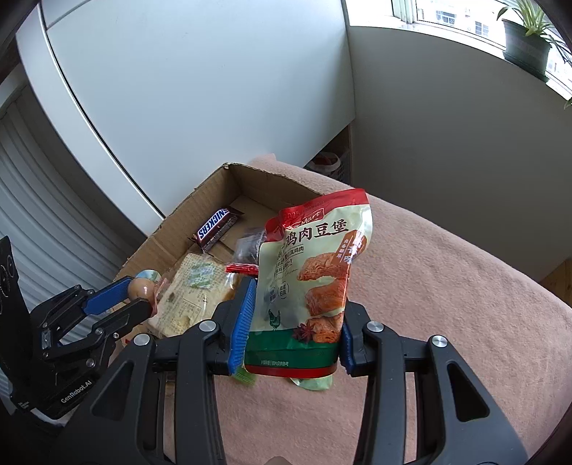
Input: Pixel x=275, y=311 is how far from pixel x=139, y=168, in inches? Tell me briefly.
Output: The distance separating pixel x=139, y=168 and pixel x=275, y=311 is roughly 10.7 inches.
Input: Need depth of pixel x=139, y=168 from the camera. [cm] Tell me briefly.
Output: The estimated depth of pixel x=139, y=168 from the camera is 24.6 centimetres.
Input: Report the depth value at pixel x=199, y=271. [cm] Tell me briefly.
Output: Relative to the camera, pixel x=199, y=271 sits at a depth of 22.9 centimetres.
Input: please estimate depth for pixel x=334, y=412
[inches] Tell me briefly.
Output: The camera sees pixel x=334, y=412 at a depth of 6.0 inches.
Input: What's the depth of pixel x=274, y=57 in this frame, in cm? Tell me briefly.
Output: From the viewpoint of this photo, pixel x=274, y=57 is 31.6 centimetres away.
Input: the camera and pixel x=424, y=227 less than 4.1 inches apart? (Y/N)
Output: N
